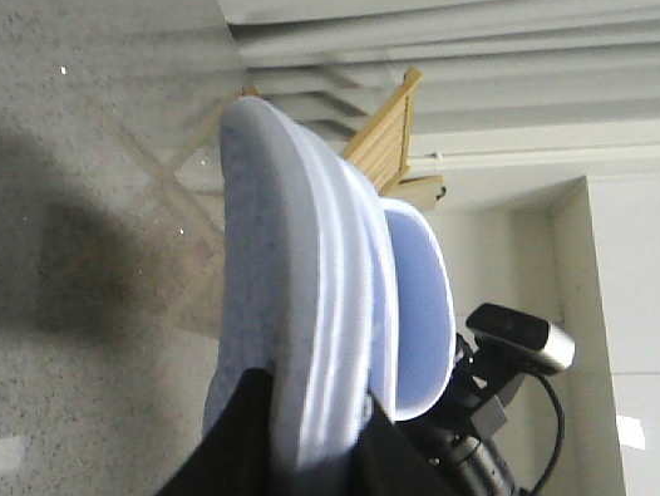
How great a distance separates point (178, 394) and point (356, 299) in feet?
1.787

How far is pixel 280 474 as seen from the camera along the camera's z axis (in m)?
0.089

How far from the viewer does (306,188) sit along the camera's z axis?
11.2 cm

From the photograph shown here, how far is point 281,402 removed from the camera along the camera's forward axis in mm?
93

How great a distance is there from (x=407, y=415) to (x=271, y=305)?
15.2 centimetres

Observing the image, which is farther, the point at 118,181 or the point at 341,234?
the point at 118,181

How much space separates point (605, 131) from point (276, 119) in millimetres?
1307

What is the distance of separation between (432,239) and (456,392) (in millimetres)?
157

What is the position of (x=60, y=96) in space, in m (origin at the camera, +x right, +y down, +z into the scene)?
(-0.172, -0.097, 0.390)

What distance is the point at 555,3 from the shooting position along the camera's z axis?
2.879ft

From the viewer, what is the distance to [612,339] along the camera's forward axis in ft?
4.780

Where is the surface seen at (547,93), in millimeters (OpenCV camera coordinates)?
(391, -278, 1136)

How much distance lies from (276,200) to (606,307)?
151.0cm

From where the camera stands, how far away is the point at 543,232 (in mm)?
1886

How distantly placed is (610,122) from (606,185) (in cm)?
29.3

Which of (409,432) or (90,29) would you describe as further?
(90,29)

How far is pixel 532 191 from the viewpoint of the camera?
1670 mm

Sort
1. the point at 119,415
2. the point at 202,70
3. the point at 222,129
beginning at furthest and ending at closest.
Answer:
the point at 202,70 > the point at 119,415 > the point at 222,129

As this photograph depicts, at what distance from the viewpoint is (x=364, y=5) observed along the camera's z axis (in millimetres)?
858

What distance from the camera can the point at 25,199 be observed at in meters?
0.347

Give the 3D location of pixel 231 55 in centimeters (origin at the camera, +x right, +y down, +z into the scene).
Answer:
(-14.1, -27.5, 87.9)

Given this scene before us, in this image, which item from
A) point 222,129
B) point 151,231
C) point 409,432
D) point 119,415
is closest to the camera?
point 222,129

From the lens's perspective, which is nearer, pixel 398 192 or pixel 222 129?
pixel 222 129
